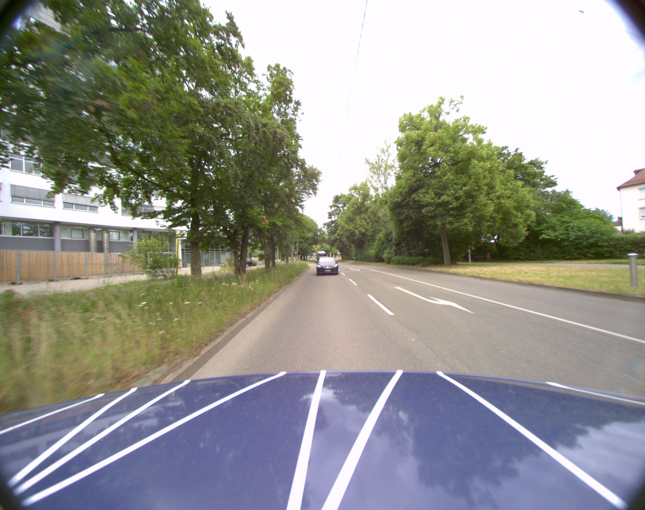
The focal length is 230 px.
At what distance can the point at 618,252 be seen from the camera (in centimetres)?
1816

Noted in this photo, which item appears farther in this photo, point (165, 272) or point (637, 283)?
point (165, 272)

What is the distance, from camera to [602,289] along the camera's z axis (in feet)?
27.0

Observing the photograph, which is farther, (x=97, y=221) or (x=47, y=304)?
(x=97, y=221)

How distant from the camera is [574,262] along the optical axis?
19270mm

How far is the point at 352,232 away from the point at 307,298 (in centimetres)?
2783

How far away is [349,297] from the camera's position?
920 cm

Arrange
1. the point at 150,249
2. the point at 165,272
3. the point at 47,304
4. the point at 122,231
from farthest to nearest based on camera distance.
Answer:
the point at 122,231, the point at 165,272, the point at 150,249, the point at 47,304

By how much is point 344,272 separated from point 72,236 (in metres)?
35.8

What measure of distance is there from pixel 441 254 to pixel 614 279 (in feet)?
36.6

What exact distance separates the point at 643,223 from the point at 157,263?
5727cm

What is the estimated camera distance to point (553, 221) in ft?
69.4

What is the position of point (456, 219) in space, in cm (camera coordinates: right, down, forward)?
(900, -258, 1543)

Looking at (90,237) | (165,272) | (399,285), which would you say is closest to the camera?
(399,285)

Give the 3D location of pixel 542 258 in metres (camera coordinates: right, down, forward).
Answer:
(21.93, 0.13, 22.66)

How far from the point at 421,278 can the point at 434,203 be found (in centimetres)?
523

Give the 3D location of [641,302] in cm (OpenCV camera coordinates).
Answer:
(876, 124, 624)

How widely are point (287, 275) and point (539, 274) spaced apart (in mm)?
14327

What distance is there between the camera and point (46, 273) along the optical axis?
51.8ft

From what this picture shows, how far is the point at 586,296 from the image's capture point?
24.6ft

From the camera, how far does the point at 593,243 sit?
1887 centimetres

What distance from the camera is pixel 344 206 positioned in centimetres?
5320

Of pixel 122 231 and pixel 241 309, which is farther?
pixel 122 231
